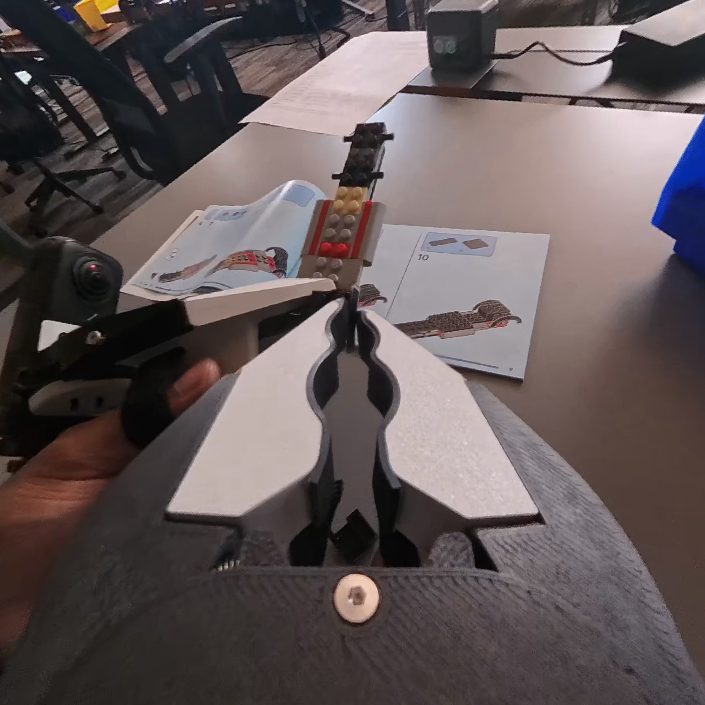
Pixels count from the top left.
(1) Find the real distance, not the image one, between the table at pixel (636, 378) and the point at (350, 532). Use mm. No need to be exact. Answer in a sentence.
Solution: Measured in 3D, the distance from the table at pixel (636, 378) to the point at (350, 532) is 176 mm.
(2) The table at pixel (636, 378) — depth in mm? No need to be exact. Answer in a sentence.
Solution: The z-distance from the camera to the table at pixel (636, 378) is 205 mm.
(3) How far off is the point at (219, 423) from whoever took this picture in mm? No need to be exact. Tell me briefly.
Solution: The point at (219, 423) is at a depth of 82 mm.
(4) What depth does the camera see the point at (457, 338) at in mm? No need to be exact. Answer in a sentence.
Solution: The camera sees the point at (457, 338) at a depth of 246 mm.
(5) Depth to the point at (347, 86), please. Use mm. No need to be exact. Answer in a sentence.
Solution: Seen from the camera, the point at (347, 86) lies at a depth of 509 mm.
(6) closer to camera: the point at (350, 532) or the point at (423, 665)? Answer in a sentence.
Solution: For the point at (350, 532) versus the point at (423, 665), closer to the camera is the point at (423, 665).
